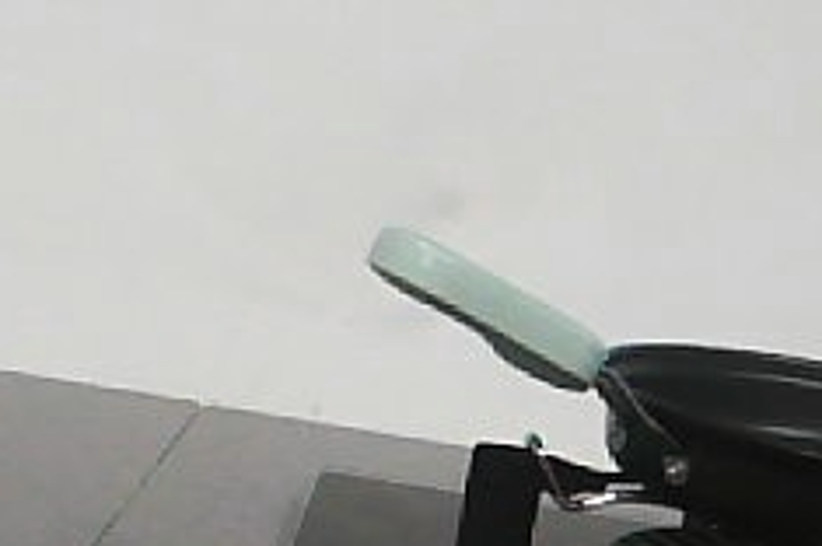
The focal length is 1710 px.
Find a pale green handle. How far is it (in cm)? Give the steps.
Location: (526, 330)
Edge pixels: (375, 241), (597, 374)
Apparent size = √((597 - 375)² + (374 - 241)²) = 259 px
True size ≈ 6.2 cm
Distance = focal length × true size / apparent size = 1710 × 6.2 / 259 = 40.9 cm
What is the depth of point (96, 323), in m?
0.74
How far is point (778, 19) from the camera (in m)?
0.69
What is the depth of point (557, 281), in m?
0.73
